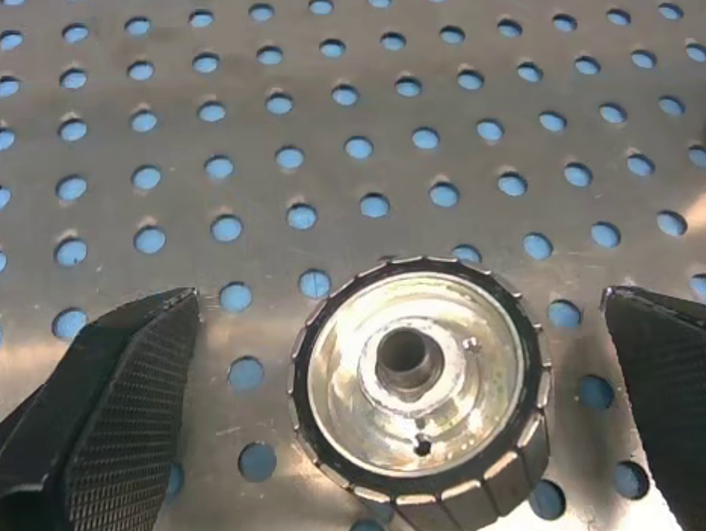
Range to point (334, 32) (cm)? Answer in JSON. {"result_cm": 15.7}
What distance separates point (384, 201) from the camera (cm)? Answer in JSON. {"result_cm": 13.3}
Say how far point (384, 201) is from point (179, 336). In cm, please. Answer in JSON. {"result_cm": 5.8}
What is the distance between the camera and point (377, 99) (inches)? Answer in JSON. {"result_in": 5.8}
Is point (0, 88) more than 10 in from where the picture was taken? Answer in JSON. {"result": false}
